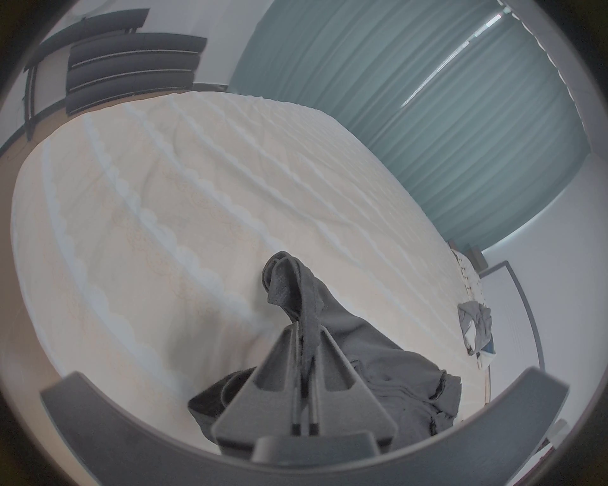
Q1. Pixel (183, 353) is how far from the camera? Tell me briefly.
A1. Pixel (183, 353) is at a depth of 8.8 centimetres.

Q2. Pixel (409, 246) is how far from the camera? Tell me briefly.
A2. Pixel (409, 246) is at a depth of 44.5 centimetres.

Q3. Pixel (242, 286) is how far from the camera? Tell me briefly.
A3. Pixel (242, 286) is at a depth of 14.1 centimetres.

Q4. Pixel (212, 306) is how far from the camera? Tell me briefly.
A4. Pixel (212, 306) is at a depth of 11.8 centimetres.

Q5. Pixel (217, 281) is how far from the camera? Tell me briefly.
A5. Pixel (217, 281) is at a depth of 12.9 centimetres.

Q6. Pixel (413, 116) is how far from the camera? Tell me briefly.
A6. Pixel (413, 116) is at a depth of 97.5 centimetres.

